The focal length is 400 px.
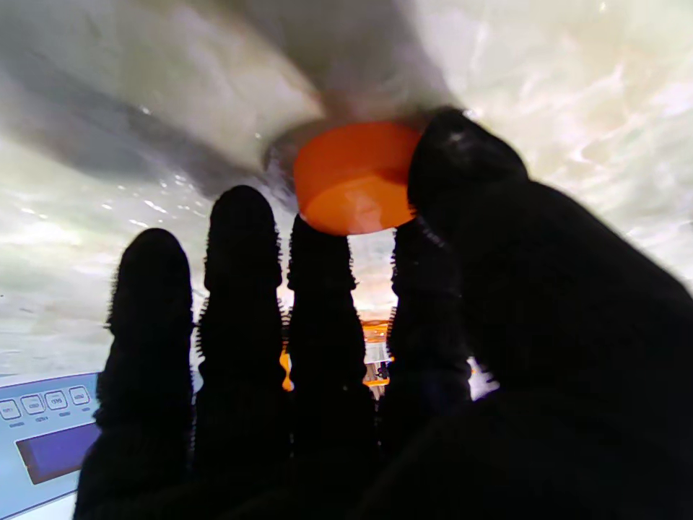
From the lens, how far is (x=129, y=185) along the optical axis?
0.317ft

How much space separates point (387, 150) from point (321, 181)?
16 mm

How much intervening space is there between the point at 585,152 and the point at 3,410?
27.38 inches

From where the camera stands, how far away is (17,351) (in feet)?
0.927

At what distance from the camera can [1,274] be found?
5.42 inches

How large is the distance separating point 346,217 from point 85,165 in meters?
0.062

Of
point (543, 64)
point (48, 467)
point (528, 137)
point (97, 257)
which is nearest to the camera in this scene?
point (543, 64)

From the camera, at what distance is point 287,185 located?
10.8 centimetres

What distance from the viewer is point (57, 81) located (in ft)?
0.207

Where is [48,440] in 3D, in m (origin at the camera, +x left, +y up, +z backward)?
(0.432, -0.262, -0.535)

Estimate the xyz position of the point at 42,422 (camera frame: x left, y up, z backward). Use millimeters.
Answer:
(441, -236, -535)

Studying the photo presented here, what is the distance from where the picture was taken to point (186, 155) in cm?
8.8

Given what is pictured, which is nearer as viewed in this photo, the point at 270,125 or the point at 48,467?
the point at 270,125

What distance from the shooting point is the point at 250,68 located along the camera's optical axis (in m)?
0.067

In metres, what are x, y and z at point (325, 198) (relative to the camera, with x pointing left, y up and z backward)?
(0.005, 0.014, -0.091)

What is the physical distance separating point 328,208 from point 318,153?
13 millimetres

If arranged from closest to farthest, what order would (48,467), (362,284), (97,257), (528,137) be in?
(528,137), (97,257), (362,284), (48,467)

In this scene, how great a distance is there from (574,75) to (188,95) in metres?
0.076

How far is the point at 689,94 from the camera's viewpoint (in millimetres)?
94

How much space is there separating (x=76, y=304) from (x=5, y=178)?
0.121 meters

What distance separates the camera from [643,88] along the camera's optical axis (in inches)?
3.54

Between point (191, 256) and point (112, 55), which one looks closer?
point (112, 55)

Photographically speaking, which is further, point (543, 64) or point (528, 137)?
point (528, 137)
